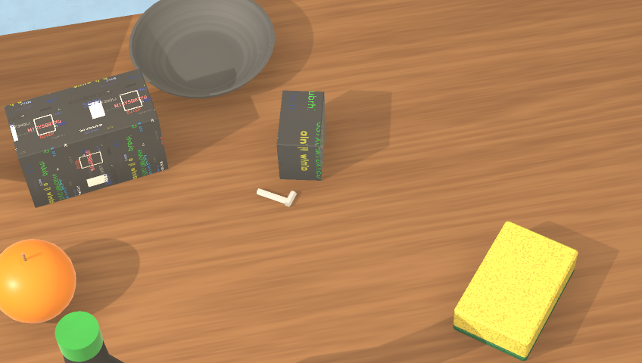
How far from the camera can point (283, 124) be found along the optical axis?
4.100ft

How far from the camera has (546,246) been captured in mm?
1189

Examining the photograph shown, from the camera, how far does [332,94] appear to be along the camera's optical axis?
1.340m

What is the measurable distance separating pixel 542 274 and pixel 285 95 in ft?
0.963

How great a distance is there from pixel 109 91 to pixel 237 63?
0.533ft

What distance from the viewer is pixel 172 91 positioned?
4.282 feet

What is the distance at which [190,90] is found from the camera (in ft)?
4.395

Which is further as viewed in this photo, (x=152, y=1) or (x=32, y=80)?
(x=152, y=1)

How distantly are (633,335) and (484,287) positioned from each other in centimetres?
13.6

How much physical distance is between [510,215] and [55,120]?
424 mm

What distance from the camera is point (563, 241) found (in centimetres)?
122.9

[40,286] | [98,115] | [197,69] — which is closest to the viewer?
[40,286]

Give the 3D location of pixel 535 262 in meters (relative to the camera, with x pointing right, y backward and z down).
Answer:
(0.187, -1.180, 0.070)

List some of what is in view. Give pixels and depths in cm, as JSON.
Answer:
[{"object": "hex key", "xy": [278, 197], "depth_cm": 126.1}, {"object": "box", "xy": [301, 135], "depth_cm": 124.1}]

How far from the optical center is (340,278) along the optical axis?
1.213m

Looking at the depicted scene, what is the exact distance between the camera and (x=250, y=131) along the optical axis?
51.78 inches

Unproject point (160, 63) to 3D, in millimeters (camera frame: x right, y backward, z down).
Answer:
(-161, -1360, -118)

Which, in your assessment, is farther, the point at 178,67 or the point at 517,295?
the point at 178,67
